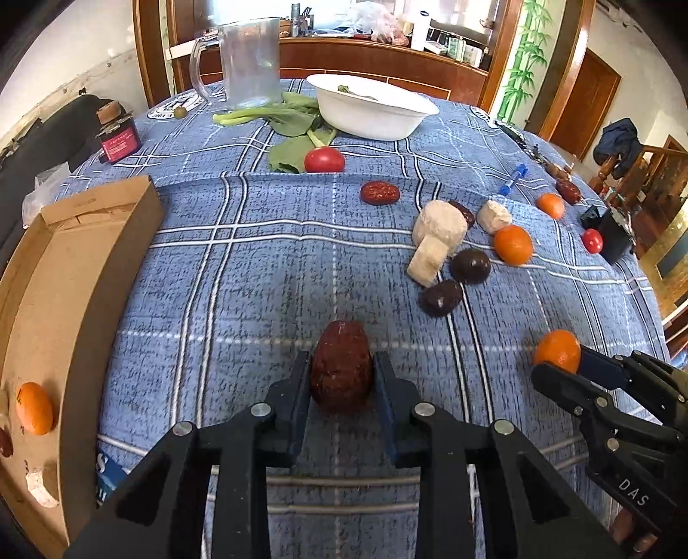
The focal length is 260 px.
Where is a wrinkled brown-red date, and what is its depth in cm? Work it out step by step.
Position in the image: (342, 363)
Edge pixels: (311, 366), (371, 366)
Apparent span = 371 - 311 = 60 px
Real span ≈ 2.5 cm
Distance = focal length · real span / apparent span = 260 · 2.5 / 60 = 10.8 cm
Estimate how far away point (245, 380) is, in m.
0.12
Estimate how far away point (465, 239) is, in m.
0.19
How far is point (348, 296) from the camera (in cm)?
15.0
